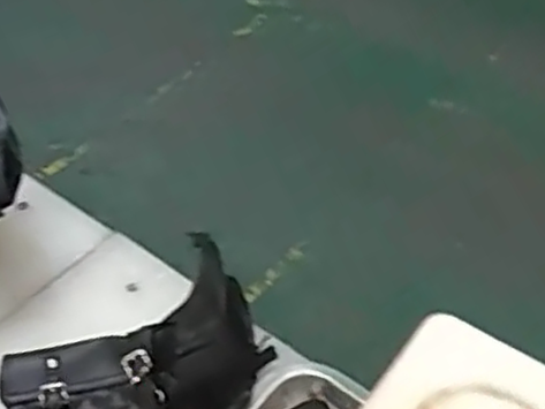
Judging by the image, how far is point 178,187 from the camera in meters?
0.900

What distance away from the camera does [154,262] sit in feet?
2.407

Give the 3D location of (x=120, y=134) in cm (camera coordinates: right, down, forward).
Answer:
(-16.1, -7.4, 88.4)

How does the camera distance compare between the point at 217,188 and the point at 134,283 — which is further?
the point at 217,188

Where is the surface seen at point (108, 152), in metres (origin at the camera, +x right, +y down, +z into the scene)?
(-0.172, -0.054, 0.878)

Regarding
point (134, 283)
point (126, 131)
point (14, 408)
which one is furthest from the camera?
point (126, 131)

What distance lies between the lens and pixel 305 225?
93.2cm

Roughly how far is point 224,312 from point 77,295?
0.178 metres

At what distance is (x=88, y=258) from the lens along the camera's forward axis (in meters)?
0.740

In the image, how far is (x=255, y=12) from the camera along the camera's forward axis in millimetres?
1102

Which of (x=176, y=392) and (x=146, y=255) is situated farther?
(x=146, y=255)

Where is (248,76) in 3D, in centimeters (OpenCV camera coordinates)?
(-2.8, -14.6, 96.9)

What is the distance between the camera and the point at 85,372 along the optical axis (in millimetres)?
610

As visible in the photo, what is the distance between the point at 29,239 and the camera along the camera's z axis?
75.9 cm

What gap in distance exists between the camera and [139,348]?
60.9 centimetres

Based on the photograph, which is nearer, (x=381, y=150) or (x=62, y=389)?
(x=62, y=389)

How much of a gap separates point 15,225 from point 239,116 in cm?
29.7

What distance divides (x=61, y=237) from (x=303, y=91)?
340 mm

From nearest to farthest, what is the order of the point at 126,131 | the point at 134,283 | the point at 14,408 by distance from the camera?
the point at 14,408
the point at 134,283
the point at 126,131

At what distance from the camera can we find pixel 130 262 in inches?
28.79

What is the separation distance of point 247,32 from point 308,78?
143 mm

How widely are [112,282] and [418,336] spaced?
1.064 ft

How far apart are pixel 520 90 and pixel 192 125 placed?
362 mm
